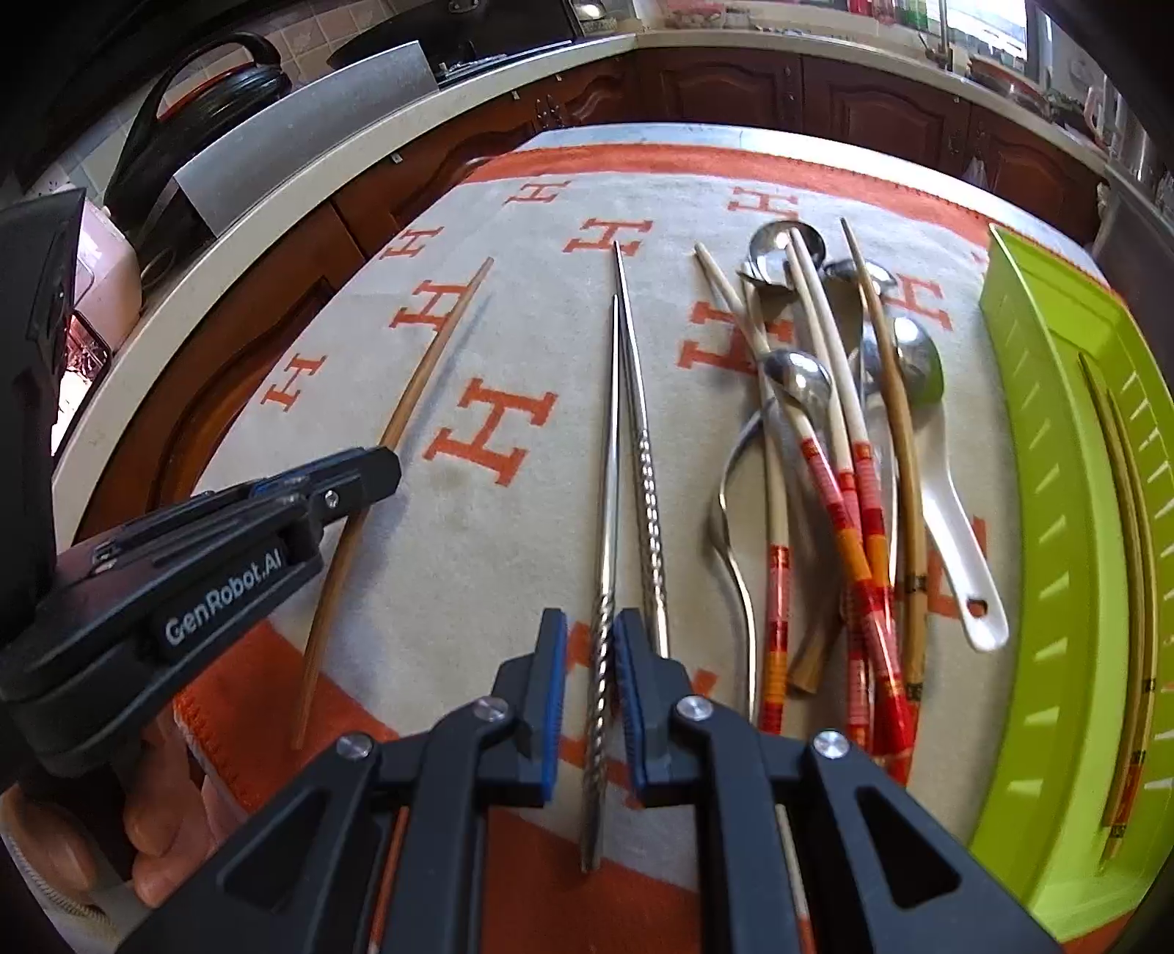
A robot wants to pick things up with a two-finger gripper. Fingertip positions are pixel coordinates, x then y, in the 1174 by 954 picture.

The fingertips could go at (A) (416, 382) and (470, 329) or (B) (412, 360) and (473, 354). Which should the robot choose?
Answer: B

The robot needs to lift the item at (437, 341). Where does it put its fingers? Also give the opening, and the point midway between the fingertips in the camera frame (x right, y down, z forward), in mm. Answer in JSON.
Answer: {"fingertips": [[427, 343], [468, 336]], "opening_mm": 25, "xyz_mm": [-71, -84, 208]}

